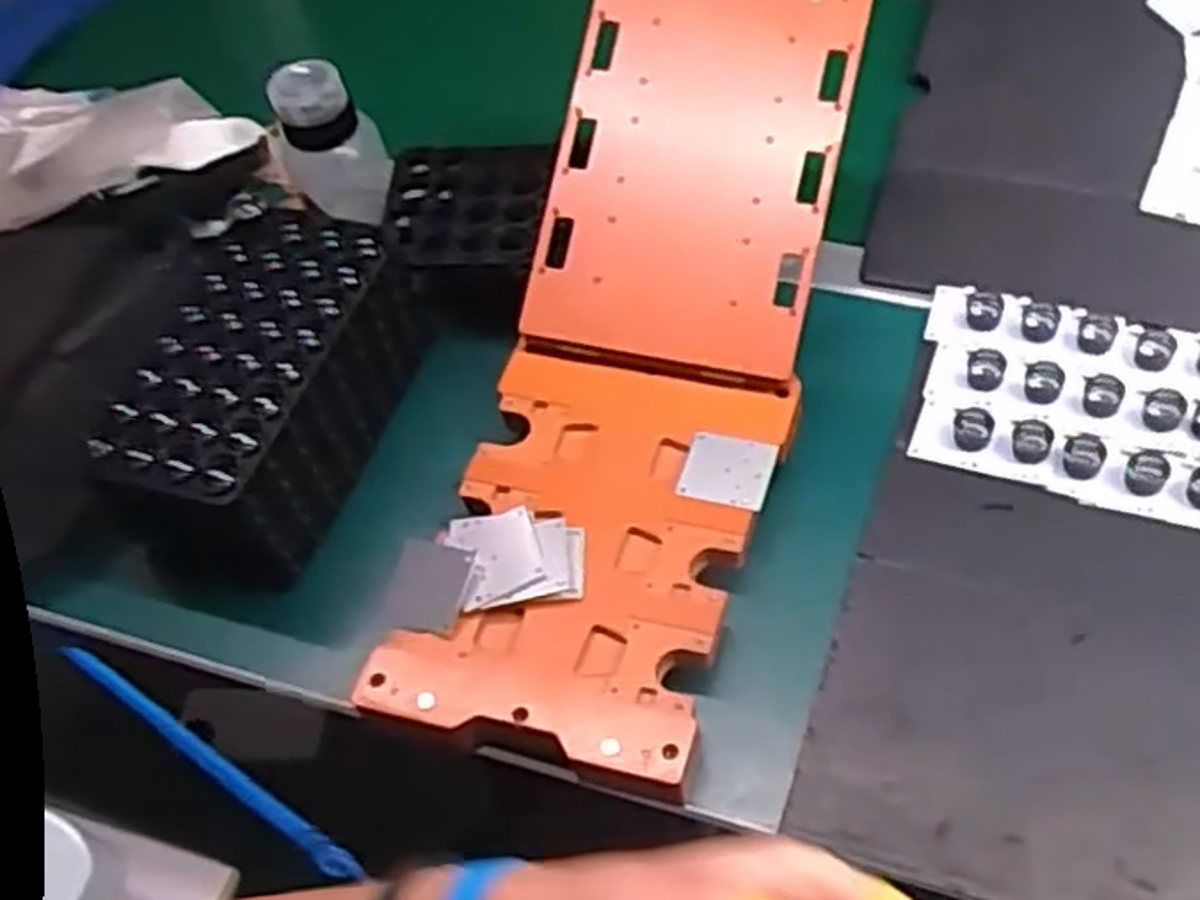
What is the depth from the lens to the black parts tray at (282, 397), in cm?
62.6
